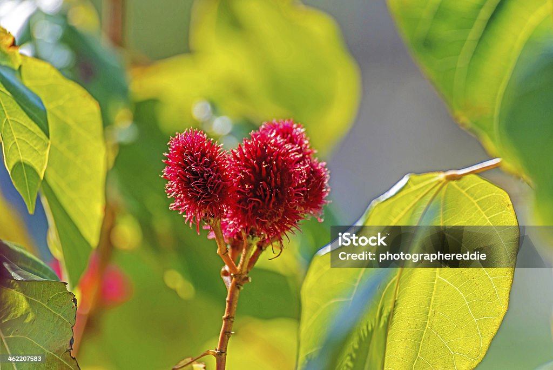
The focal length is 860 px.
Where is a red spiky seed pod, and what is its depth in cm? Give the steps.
Location: (266, 186)
Edges: (261, 237), (271, 134)
Span in pixels = sqrt((271 - 261)^2 + (237 - 134)^2) = 103 px
Real span ≈ 4.1 cm
Depth = focal length * real span / span in pixels = 860 * 4.1 / 103 = 34.2 cm
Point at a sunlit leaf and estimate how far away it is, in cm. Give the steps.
Location: (71, 165)
Edges: (53, 67), (78, 280)
Span in pixels = sqrt((78 - 53)^2 + (280 - 67)^2) = 214 px
Real span ≈ 10.3 cm
Depth = focal length * real span / span in pixels = 860 * 10.3 / 214 = 41.4 cm
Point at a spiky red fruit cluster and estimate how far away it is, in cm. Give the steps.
Location: (259, 184)
Edges: (172, 205), (325, 169)
Span in pixels = sqrt((325 - 172)^2 + (205 - 169)^2) = 157 px
Real span ≈ 6.3 cm
Depth = focal length * real span / span in pixels = 860 * 6.3 / 157 = 34.5 cm
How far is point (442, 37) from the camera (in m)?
0.39
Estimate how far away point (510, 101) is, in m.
0.37
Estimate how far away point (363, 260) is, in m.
0.40
